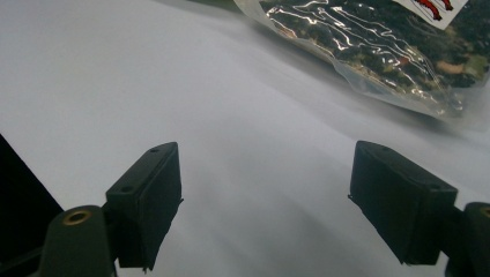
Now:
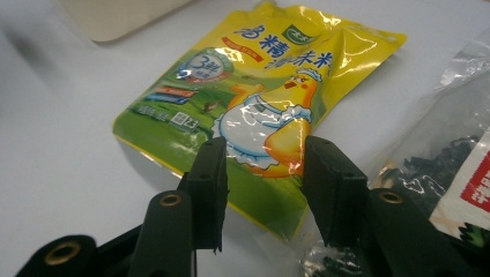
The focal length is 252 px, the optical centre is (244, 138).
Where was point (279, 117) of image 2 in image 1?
out of view
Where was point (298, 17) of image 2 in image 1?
out of view
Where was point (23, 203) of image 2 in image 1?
[71, 14]
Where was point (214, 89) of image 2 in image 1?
out of view
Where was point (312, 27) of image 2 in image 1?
out of view
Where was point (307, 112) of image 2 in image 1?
out of view
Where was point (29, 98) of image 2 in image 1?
out of view
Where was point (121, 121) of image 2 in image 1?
out of view
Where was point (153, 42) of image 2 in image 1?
out of view
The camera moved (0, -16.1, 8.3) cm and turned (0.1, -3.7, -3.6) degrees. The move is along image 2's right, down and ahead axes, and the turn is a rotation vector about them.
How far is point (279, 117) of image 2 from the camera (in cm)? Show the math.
In image 1: out of view, so can't triangulate
Estimated depth ~ 14.1 cm
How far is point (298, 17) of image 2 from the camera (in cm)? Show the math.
In image 1: out of view, so can't triangulate
Estimated depth ~ 22.8 cm
